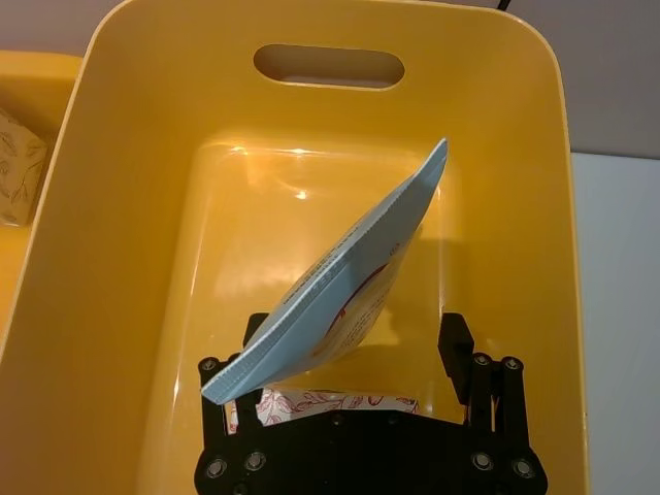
**Question:** Does the surface at (13, 319) lie farther from the camera than the surface at (394, 435)? Answer yes or no.
**Answer:** yes

**Question:** The surface at (96, 294) to the surface at (582, 365), how far, in inches?
**Answer:** 8.1

**Question:** Tell me the distance from the viewpoint to the surface at (582, 365). In inches, please.
**Answer:** 5.6

